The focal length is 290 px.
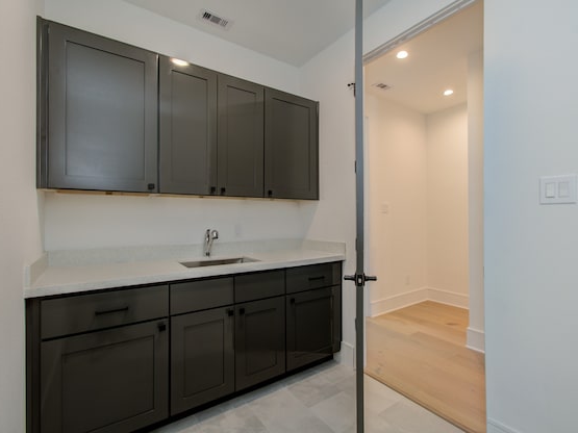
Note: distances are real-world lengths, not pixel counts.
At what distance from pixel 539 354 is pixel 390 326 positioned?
1.97m

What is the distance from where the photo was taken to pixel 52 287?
4.45ft

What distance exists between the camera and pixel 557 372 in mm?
1224

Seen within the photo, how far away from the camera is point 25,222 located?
138cm

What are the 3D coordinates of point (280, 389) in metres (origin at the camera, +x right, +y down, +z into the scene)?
(-0.05, 1.22, 2.02)

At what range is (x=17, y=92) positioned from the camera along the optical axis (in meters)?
1.26

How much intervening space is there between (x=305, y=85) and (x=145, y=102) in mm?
1627

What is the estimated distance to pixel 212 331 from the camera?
1775 mm

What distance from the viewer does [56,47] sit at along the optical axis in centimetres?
161

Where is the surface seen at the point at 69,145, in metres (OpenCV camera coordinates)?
(-1.21, -0.40, 1.65)

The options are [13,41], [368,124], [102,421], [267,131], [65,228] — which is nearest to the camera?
[13,41]

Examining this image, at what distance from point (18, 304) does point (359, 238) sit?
142 centimetres

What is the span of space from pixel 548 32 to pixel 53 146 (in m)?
2.52

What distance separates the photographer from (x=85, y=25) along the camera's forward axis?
6.52 ft

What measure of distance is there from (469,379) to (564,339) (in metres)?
1.12

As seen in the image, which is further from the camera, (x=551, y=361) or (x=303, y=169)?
(x=303, y=169)

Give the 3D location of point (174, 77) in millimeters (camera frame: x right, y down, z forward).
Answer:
(-764, -935, 1963)

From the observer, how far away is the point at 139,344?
157cm

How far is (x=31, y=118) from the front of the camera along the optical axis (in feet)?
4.94

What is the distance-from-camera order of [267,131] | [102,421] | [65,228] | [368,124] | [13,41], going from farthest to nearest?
[368,124] → [267,131] → [65,228] → [102,421] → [13,41]

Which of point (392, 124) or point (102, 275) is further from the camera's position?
point (392, 124)

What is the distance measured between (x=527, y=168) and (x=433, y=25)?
3.61ft

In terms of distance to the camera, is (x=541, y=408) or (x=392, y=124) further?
(x=392, y=124)
